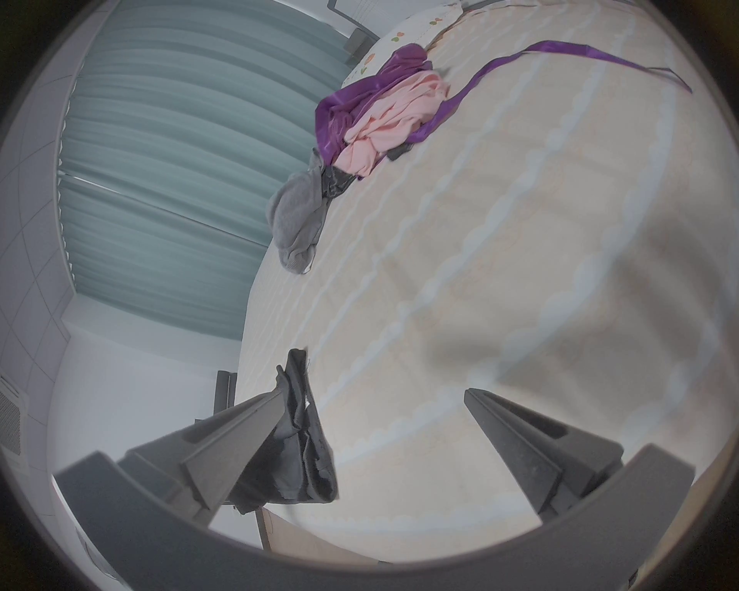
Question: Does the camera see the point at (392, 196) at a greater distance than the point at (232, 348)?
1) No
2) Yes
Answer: 1

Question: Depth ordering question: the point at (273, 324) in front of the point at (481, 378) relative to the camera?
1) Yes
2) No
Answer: 2

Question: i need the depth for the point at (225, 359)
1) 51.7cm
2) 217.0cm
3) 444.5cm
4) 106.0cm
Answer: 2

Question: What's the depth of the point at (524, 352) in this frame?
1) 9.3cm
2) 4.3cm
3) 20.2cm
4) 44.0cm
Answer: 1

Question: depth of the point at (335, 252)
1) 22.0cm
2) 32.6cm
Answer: 2

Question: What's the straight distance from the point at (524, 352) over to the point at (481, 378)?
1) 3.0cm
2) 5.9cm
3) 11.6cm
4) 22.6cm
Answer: 1

